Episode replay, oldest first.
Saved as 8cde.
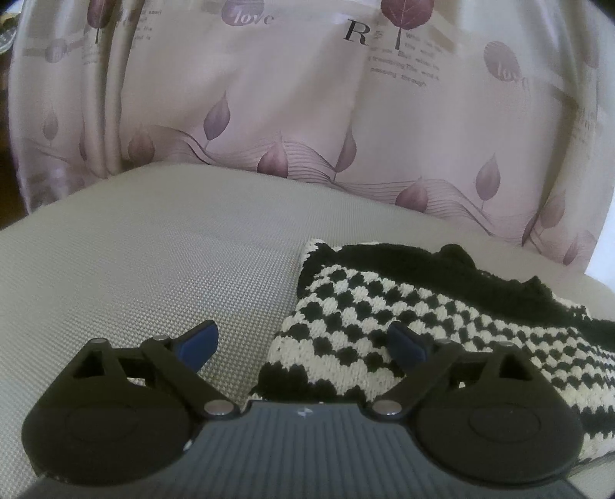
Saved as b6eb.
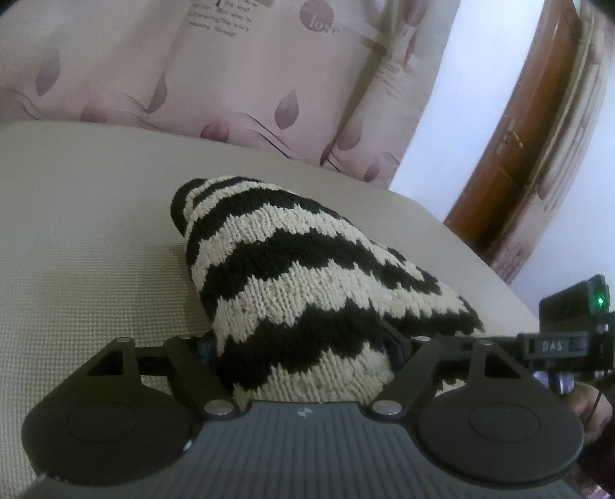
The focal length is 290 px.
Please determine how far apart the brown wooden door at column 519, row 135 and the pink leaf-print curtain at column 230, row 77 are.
approx. 122.1 cm

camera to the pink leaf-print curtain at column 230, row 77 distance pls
approx. 44.4 cm

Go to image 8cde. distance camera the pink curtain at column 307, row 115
approx. 44.5 cm

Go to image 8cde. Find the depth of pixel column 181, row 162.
approx. 51.2 cm

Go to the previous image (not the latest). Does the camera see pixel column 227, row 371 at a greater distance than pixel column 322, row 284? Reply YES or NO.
NO

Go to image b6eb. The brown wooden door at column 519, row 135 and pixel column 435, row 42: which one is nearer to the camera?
pixel column 435, row 42

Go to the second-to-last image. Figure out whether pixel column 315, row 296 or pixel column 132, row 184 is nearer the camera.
pixel column 315, row 296

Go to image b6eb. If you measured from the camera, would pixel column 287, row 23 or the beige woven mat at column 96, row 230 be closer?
the beige woven mat at column 96, row 230

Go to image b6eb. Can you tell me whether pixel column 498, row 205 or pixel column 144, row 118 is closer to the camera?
pixel column 144, row 118

